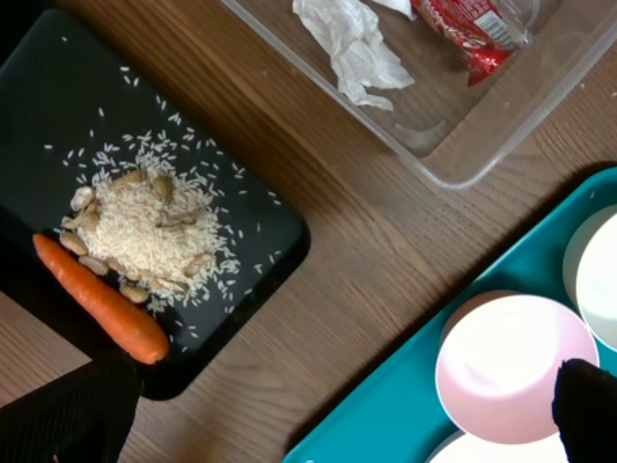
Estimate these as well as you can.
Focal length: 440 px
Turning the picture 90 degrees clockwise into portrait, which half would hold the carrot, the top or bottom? Top.
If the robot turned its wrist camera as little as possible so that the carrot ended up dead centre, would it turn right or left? Left.
